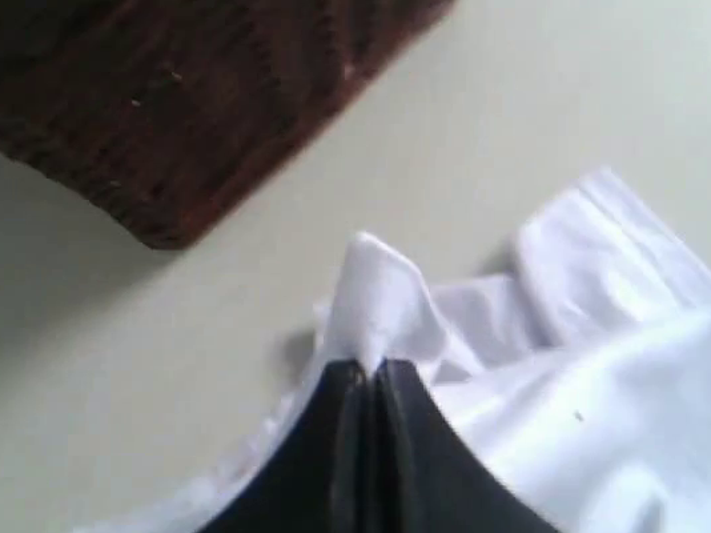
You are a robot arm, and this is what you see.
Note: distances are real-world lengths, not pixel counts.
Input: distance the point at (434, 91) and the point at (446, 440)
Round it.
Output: 35 cm
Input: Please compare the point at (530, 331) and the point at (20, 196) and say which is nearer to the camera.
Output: the point at (530, 331)
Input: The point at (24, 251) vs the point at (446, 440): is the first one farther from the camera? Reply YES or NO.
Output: YES
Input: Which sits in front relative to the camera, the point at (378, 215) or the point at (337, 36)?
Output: the point at (337, 36)
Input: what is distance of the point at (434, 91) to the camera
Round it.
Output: 41 cm
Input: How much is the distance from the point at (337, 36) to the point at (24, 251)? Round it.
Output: 25 cm
